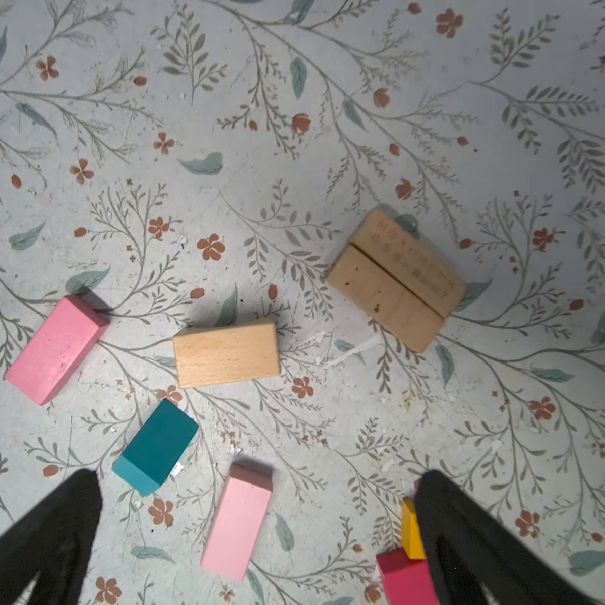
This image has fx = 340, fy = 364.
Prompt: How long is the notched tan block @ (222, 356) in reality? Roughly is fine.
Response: 58 mm

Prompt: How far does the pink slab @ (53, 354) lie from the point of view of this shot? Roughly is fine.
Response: 207 mm

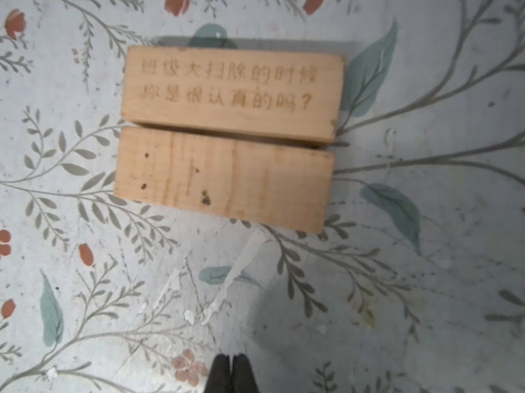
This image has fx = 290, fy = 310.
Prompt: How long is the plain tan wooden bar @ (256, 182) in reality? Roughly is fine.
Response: 74 mm

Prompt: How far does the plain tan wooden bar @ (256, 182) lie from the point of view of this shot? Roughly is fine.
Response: 94 mm

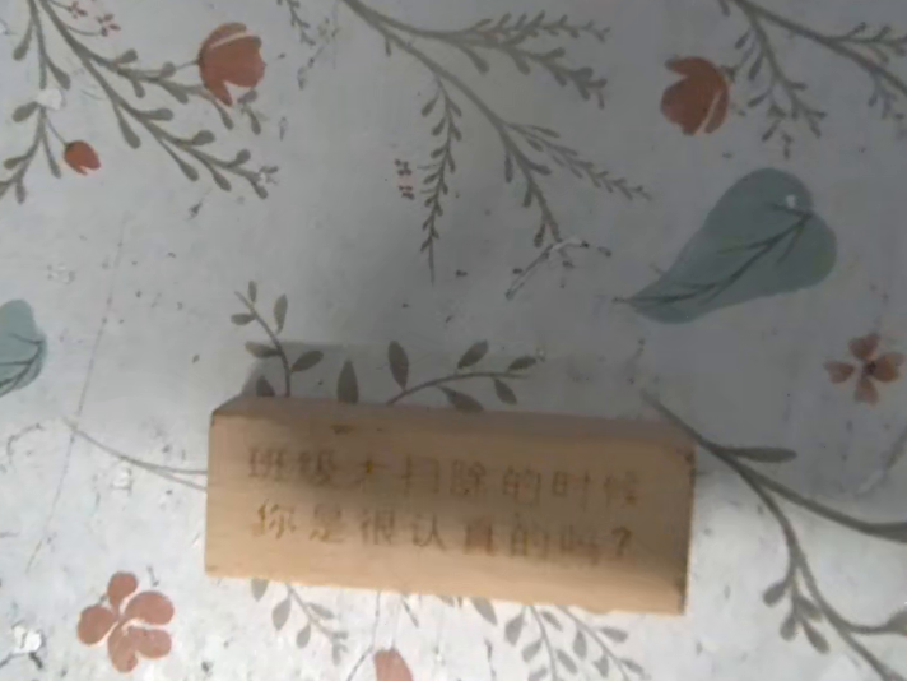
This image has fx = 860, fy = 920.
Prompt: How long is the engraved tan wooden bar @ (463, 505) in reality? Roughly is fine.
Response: 74 mm

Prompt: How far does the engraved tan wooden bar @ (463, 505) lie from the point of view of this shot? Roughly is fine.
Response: 131 mm

